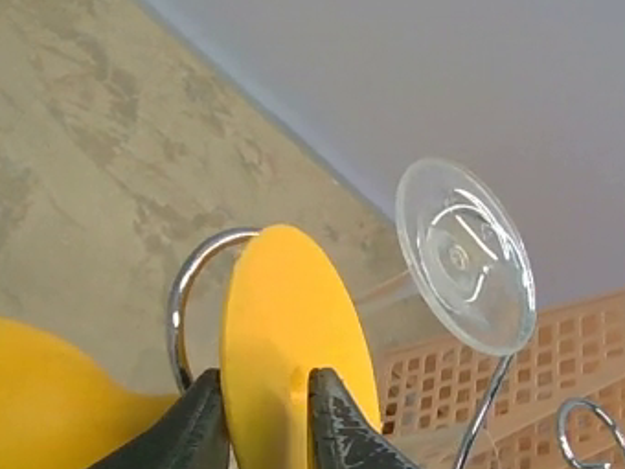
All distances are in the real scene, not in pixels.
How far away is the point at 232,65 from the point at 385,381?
0.361m

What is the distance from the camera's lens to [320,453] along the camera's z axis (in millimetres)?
97

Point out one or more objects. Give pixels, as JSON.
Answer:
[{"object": "yellow wine glass", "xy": [263, 304]}]

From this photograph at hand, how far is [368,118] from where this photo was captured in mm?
780

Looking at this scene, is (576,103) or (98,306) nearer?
(98,306)

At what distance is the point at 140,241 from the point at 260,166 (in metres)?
0.186

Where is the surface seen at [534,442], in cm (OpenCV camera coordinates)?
(21.1, 19.8, 67.4)

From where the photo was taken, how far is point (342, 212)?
807mm

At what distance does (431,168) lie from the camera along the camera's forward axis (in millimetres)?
234

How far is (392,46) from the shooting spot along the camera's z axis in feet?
2.302

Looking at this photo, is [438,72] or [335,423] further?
[438,72]

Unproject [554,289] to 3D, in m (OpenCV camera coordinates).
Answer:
(0.334, 0.077, 0.988)

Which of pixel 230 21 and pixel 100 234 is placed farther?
pixel 230 21

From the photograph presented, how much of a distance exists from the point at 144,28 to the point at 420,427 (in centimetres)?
45.2

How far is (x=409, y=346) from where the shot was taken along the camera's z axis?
750 millimetres

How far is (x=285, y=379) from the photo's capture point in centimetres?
15.2

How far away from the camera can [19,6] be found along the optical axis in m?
0.558

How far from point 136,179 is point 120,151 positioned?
0.085ft
